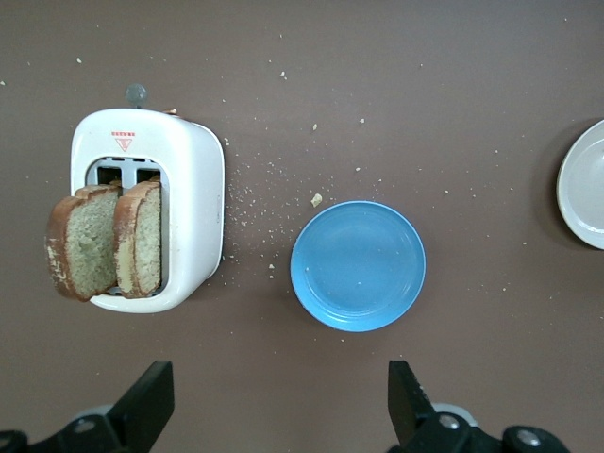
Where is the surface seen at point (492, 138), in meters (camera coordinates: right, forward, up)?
(0.272, 0.529, 0.134)

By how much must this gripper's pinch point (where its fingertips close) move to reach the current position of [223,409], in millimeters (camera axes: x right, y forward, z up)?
(-124, 433, -231)

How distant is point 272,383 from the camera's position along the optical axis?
1.935ft

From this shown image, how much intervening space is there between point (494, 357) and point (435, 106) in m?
0.40

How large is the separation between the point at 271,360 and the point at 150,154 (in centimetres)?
37.0

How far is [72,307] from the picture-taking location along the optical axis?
56.8 centimetres

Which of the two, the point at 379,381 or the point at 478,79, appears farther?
the point at 379,381

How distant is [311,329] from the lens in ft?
1.89

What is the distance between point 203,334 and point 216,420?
153 mm

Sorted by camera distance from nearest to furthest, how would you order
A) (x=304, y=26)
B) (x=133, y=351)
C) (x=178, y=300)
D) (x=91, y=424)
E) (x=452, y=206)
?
1. (x=91, y=424)
2. (x=178, y=300)
3. (x=304, y=26)
4. (x=452, y=206)
5. (x=133, y=351)

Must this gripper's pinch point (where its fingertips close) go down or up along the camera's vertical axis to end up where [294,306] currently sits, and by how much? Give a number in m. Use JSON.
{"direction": "down", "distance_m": 0.055}

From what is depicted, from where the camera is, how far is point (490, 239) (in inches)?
21.75

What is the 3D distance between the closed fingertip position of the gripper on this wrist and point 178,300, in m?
0.28

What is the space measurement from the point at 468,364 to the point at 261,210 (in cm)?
41.1

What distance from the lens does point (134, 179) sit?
0.38 m

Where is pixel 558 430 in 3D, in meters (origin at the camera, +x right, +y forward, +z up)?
(0.420, 0.603, -0.332)

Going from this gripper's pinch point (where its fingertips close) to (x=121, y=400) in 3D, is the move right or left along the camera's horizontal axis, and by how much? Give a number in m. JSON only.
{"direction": "left", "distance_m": 0.049}

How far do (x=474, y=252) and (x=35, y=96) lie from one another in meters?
0.68

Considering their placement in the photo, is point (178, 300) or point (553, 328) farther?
point (553, 328)

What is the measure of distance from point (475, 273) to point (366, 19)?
0.40 metres

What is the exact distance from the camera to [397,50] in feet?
1.67

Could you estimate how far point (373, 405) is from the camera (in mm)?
597

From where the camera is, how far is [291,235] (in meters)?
0.55

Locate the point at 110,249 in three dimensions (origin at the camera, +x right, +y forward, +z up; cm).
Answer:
(-20.4, 38.1, -2.0)

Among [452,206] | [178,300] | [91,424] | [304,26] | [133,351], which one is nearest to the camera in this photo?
[91,424]

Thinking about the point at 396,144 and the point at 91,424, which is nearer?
the point at 91,424

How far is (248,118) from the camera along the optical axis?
0.52m
